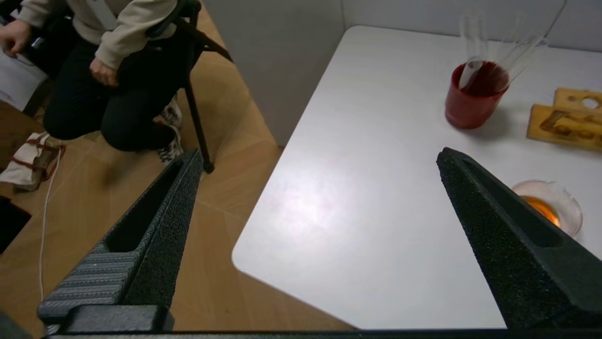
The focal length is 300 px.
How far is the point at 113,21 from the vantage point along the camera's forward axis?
1044mm

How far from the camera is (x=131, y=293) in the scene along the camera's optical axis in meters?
0.070

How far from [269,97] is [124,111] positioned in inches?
20.69

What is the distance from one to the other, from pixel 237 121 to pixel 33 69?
1.609 m

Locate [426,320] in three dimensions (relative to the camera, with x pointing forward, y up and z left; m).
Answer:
(0.415, -0.211, -0.177)

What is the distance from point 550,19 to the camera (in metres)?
0.536

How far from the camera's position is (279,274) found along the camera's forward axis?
489 mm

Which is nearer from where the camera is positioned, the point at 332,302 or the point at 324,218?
the point at 332,302

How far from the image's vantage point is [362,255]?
1.553 feet

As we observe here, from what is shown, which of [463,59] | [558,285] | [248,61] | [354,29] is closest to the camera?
[558,285]

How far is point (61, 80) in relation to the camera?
3.879 ft

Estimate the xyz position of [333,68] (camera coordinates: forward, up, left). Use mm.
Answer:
(677, 221, -79)

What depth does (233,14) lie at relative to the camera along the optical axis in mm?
854

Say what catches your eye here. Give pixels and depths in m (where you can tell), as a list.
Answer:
- container (548, 207)
- cup (474, 99): 0.458 m
- seated person (112, 60): 1.002 m

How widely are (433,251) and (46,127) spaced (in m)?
1.469

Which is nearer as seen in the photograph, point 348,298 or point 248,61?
point 348,298

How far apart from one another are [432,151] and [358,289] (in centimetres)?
26.8

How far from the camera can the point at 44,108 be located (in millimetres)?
2164
